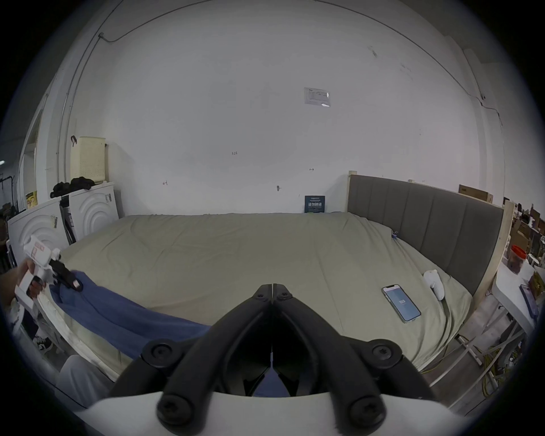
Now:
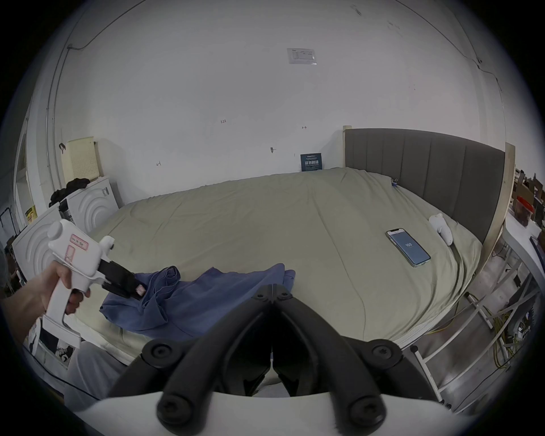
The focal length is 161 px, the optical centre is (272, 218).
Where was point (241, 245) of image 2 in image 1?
[244, 291]
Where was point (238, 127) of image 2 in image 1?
[247, 161]
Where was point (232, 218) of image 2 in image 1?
[235, 260]
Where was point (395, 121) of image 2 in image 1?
[399, 167]
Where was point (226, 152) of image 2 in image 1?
[233, 184]
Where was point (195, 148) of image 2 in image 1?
[203, 175]
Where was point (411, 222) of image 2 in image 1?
[407, 277]
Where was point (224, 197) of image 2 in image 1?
[228, 232]
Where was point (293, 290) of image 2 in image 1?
hidden
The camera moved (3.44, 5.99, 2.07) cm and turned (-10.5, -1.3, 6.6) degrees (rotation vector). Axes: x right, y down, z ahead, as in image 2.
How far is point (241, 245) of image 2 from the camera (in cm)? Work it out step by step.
Same point in image 1: (244, 291)
Lens distortion: too large to triangulate
Depth by eye ≈ 43.5 cm
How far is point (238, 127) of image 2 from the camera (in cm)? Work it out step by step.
Same point in image 1: (247, 161)
Lens distortion: too large to triangulate
Depth by eye ≈ 108.7 cm
